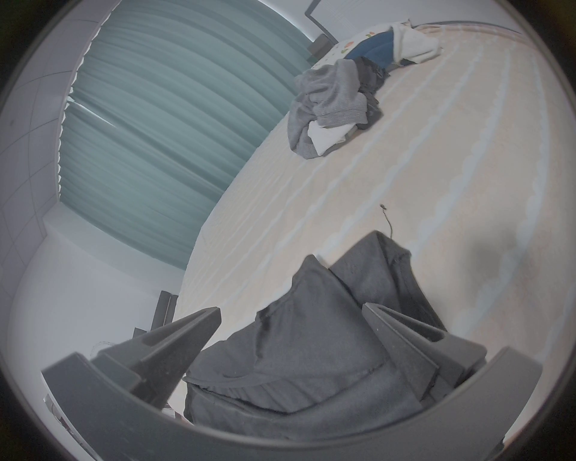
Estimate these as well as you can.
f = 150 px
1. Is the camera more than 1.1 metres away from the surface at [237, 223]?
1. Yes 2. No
2
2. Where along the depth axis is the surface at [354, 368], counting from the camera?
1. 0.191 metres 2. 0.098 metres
2
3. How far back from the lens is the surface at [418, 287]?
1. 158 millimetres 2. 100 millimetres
2
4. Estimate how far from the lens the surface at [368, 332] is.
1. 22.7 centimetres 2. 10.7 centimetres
2
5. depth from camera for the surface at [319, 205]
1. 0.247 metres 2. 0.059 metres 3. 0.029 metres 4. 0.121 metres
1
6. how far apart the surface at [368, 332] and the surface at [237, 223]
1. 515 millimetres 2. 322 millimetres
1
